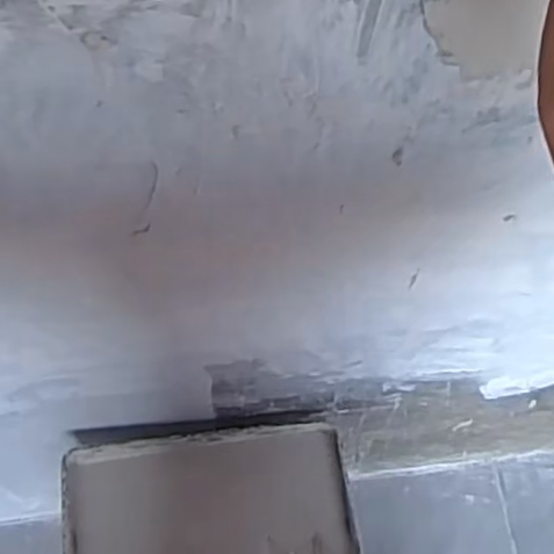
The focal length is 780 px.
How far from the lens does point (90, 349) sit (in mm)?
747

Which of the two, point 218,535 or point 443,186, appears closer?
point 443,186

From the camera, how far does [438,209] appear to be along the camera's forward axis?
573 mm

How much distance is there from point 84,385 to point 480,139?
1.635 ft

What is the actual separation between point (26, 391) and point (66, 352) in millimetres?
122

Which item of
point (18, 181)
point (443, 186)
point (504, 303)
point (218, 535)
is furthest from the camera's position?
point (218, 535)

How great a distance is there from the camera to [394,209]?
0.56 meters

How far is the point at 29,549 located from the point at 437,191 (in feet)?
3.77

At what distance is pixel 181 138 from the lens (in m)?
0.46

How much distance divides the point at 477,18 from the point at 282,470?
714 millimetres

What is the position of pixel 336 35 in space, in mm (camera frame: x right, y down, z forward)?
(30, -121, 392)

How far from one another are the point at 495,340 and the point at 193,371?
13.11 inches

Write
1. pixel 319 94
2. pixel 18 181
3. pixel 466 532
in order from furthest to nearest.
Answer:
1. pixel 466 532
2. pixel 18 181
3. pixel 319 94

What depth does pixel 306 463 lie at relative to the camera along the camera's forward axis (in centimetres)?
98.9

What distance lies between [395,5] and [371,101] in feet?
0.23

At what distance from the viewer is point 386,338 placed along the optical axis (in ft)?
2.68

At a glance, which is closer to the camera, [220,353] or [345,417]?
[220,353]

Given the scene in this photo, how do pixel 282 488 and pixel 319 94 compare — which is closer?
pixel 319 94

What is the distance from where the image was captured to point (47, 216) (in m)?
0.52

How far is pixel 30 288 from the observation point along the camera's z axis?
1.998ft

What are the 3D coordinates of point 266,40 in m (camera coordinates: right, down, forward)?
(-0.005, -0.118, 0.391)

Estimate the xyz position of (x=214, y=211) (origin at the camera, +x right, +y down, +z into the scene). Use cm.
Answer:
(-4.3, -4.5, 53.5)

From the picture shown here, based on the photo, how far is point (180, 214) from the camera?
0.53 meters
